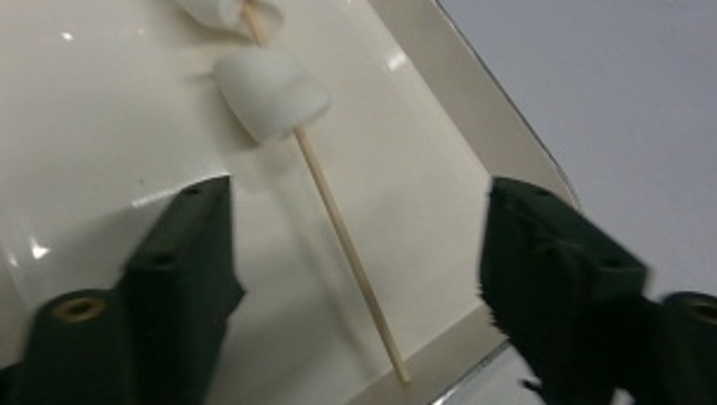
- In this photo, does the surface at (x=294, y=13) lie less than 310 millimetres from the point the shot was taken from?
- Yep
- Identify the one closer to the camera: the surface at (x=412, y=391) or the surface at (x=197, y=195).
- The surface at (x=197, y=195)
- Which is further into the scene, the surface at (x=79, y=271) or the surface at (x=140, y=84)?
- The surface at (x=140, y=84)
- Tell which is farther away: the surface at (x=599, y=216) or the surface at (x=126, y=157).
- The surface at (x=599, y=216)
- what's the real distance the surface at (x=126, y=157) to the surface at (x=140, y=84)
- Approximately 22 millimetres
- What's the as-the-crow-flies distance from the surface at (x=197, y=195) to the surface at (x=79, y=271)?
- Approximately 37 millimetres
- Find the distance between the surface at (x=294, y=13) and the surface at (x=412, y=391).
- Approximately 119 millimetres
